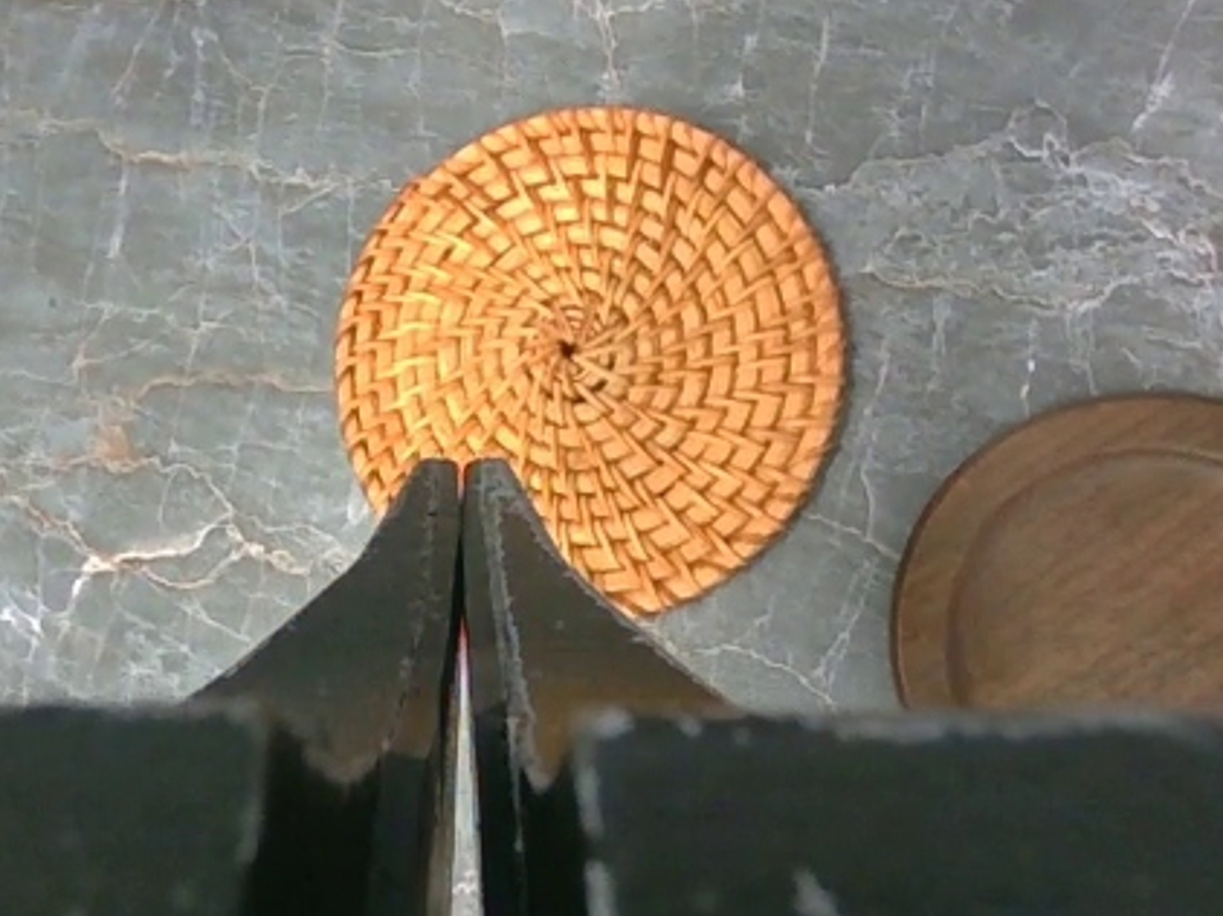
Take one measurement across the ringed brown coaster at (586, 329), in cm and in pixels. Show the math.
Physical size ≈ 10.6 cm
Edges: (365, 248), (830, 436)
Size in pixels = √((830 - 365)² + (436 - 248)²) = 502 px
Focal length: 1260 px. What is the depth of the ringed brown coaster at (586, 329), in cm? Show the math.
Distance from the camera = focal length · physical size / size in pixels = 1260 · 10.6 / 502 = 26.6 cm
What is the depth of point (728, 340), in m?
0.248
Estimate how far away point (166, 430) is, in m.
0.294
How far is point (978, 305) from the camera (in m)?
0.239
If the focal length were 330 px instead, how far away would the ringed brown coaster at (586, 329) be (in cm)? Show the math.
Distance from the camera = focal length · physical size / size in pixels = 330 · 10.6 / 502 = 7.0 cm
